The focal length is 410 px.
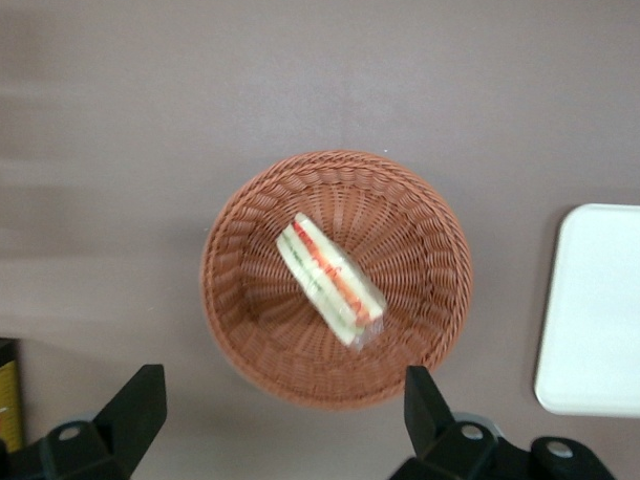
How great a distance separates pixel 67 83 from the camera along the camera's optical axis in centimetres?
45.5

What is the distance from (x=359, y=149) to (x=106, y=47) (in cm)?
30.3

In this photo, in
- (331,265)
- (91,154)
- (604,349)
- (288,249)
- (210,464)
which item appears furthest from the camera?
(210,464)

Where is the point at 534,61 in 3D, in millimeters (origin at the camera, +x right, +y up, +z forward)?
(237, 197, 447)

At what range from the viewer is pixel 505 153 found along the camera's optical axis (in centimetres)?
46.6

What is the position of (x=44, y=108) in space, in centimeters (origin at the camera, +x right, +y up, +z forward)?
(-31.4, 15.0, 46.1)

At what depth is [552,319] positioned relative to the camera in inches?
19.58

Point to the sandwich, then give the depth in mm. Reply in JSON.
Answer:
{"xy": [328, 279], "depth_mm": 396}

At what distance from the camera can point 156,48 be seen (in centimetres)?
44.8

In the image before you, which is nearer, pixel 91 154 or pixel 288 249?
pixel 288 249

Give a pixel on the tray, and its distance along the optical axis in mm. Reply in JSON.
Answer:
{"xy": [610, 330], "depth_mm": 501}

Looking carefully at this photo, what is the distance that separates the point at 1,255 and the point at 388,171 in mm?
474

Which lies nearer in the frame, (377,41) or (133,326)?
(377,41)

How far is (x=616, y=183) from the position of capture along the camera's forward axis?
0.47 m

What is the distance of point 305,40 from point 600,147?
0.35m

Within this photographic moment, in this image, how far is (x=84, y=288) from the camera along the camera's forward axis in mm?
500

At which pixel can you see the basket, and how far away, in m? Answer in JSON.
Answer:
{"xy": [241, 220], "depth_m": 0.443}

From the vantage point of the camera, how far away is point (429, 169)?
0.47m

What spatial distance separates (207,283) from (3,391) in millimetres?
302

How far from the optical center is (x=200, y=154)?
469mm
